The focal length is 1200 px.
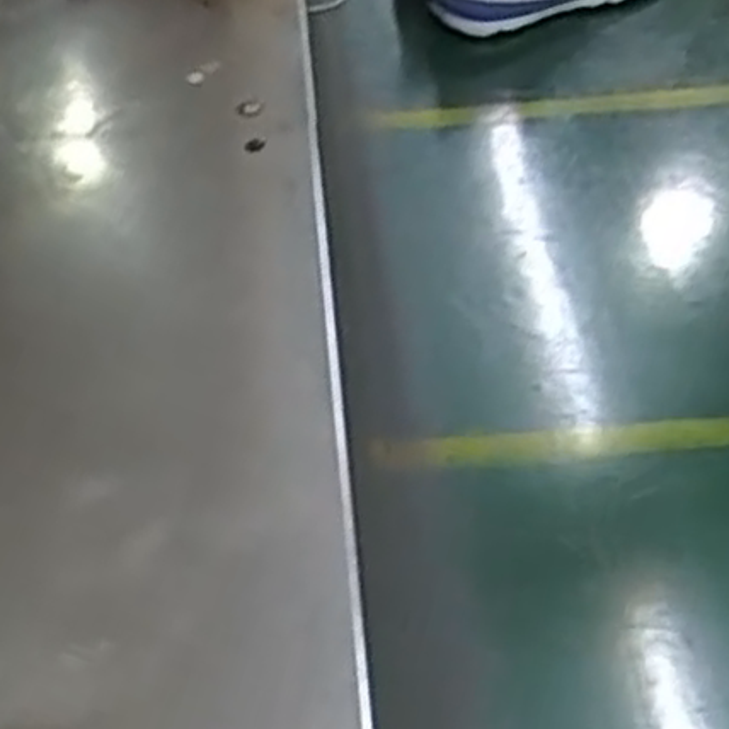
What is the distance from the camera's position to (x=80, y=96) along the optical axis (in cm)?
93.8

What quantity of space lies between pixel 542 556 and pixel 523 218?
310 mm

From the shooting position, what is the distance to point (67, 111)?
93.2cm

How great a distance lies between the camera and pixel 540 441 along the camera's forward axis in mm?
671

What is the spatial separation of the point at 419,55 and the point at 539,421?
1.381 ft

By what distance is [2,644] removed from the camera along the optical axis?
555 mm

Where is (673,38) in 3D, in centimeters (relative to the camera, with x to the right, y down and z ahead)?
(27.3, -28.8, 105.8)

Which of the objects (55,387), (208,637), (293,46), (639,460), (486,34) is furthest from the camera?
(486,34)

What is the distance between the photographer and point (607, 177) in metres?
0.878

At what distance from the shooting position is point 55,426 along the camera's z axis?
72.2 cm

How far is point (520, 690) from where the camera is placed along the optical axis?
1.847 feet

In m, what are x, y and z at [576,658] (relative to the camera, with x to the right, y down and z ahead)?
(0.100, 0.138, 0.574)

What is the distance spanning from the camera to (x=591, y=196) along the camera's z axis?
86.7 cm

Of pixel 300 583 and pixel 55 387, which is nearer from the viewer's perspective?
pixel 300 583

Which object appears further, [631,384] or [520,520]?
[631,384]

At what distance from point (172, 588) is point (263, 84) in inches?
16.30

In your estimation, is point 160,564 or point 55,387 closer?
point 160,564

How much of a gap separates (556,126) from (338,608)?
499mm

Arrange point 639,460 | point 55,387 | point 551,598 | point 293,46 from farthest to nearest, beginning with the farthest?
point 293,46
point 55,387
point 639,460
point 551,598

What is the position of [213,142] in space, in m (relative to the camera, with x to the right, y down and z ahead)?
(-0.110, -0.162, 0.869)

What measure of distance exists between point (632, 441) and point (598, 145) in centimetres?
30.9

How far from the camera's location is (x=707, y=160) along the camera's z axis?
0.905m

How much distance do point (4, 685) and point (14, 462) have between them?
165mm
